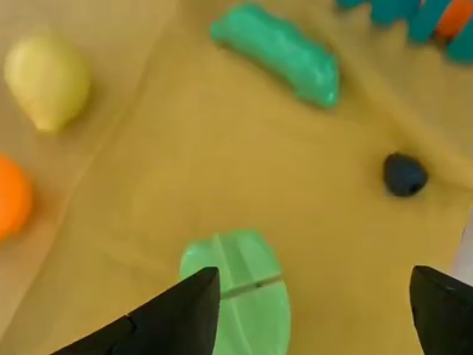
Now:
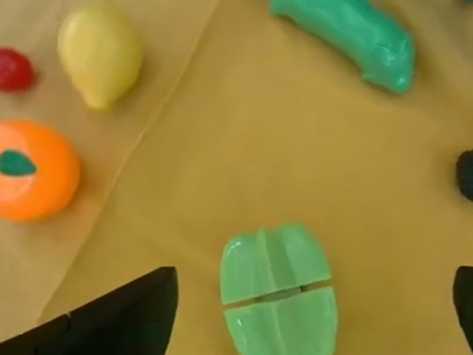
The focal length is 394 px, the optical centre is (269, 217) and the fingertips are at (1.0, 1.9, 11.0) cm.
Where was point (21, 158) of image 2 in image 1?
out of view
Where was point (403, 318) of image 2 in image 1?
[347, 305]
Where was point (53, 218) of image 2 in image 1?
[7, 241]
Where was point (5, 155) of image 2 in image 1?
out of view
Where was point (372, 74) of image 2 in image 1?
[304, 92]
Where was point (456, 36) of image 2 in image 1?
[372, 57]
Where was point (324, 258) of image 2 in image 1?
[274, 257]
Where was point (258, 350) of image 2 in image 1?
[222, 344]
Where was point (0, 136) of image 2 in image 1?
out of view
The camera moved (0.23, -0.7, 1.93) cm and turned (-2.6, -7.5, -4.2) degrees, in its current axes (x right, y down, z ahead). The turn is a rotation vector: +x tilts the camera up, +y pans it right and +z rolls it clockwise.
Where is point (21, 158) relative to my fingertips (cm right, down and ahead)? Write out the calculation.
In image 1: out of view, so can't triangulate
Depth ≈ 18.1 cm
Right of the camera = (x − centre x) × depth ÷ focal length = (21 − 269) × 18.1 ÷ 394 = -11.4 cm
Down from the camera = (y − centre y) × depth ÷ focal length = (158 − 217) × 18.1 ÷ 394 = -2.7 cm
Offset = (right, down, depth) − fingertips = (-11.4, -2.7, 18.1) − (1.0, 1.9, 11.0) = (-12.4, -4.6, 7.1) cm
If I closed now, would that point be between the fingertips? no
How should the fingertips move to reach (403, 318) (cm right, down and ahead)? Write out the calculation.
In image 1: (347, 305)
Lens distortion: small
Without the rotation = (347, 305) rotated by (2.6, 7.5, 4.2) degrees = (395, 297)
Parallax in y = 297 − 318 = -21 px
Pixels from centre = 297 − 217 = 80 px
Depth = (focal length × move down − pixels from centre × move ahead) ÷ parallax = (394 × (-0.7) − 80 × 1.93) ÷ (-21) = (-275.8 − 154.4) ÷ (-21) = -430.2 ÷ (-21) = 20.5 cm
Right of the camera = (x − centre x) × depth ÷ focal length = (403 − 269) × 20.5 ÷ 394 = 7.0 cm
Down from the camera = (y − centre y) × depth ÷ focal length = (318 − 217) × 20.5 ÷ 394 = 5.3 cm
Offset = (right, down, depth) − fingertips = (7.0, 5.3, 20.5) − (1.0, 1.9, 11.0) = (6.0, 3.4, 9.5) cm
If I closed now, would that point be between the fingertips? no
